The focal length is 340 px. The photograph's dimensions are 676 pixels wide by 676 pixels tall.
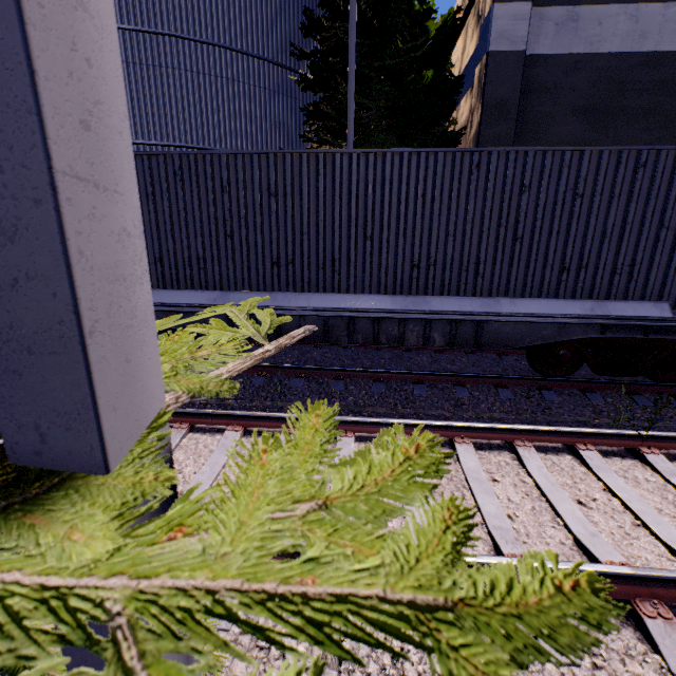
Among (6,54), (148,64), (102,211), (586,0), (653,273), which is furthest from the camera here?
(148,64)

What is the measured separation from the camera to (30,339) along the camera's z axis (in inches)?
19.5

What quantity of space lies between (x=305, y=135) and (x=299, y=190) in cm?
574

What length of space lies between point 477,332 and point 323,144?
27.1ft

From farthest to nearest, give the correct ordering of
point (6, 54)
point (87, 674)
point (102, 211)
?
point (102, 211) > point (6, 54) > point (87, 674)

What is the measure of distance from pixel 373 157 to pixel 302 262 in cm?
209

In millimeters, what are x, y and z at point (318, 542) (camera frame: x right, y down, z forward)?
(-28, 290, 480)

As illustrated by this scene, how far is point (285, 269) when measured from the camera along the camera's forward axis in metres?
6.22

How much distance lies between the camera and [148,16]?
10.3 meters

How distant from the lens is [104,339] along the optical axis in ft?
1.73

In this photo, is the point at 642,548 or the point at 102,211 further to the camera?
the point at 642,548

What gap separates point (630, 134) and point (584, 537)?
1108cm

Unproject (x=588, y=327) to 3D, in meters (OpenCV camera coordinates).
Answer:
(4.38, -0.18, 5.91)

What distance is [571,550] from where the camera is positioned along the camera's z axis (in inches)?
119

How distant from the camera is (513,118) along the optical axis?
9086 mm

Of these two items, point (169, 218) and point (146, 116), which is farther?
point (146, 116)

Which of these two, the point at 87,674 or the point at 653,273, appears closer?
the point at 87,674

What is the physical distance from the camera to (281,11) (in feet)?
38.9

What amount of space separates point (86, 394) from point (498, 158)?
647 centimetres

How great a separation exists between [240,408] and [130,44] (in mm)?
12118

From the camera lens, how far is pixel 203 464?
4.12 meters

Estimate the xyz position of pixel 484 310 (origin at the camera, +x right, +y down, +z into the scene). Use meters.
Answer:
(2.55, -0.49, 5.89)

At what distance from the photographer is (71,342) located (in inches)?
19.3
